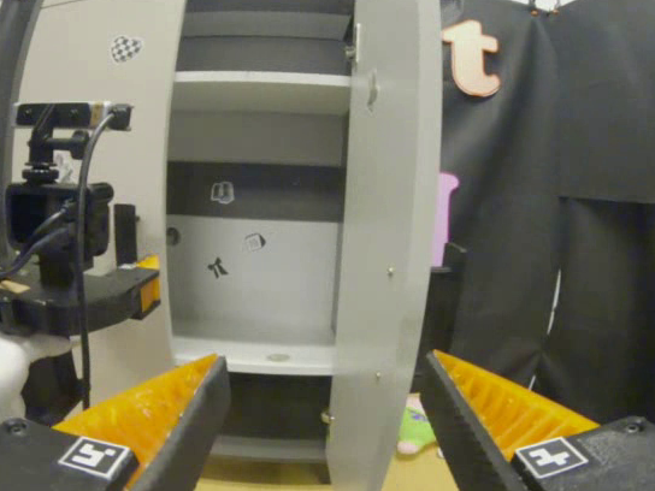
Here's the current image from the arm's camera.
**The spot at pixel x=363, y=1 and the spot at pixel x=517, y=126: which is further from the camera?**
the spot at pixel x=517, y=126

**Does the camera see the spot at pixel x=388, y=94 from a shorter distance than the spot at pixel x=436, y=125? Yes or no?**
no

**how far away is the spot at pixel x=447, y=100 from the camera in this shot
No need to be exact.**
1041 mm

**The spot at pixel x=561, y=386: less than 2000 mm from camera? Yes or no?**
yes

